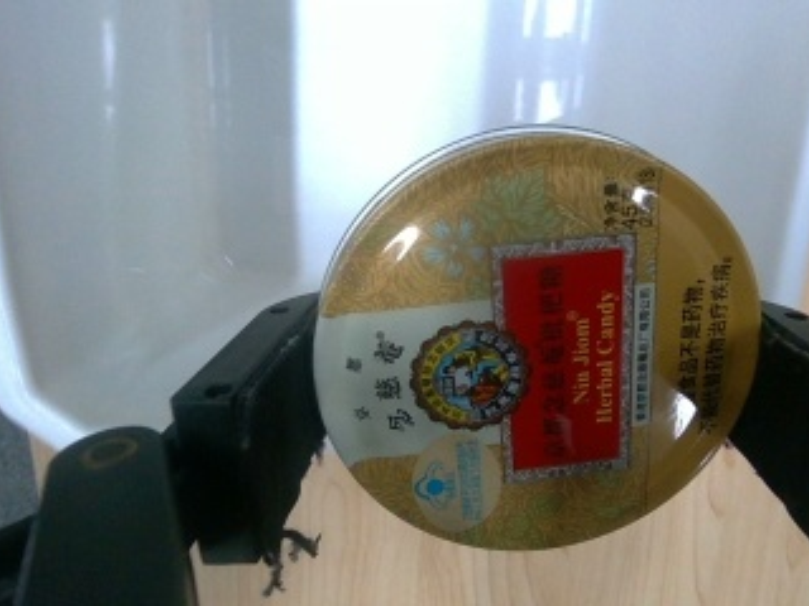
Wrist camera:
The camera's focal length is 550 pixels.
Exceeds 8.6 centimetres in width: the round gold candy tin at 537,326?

No

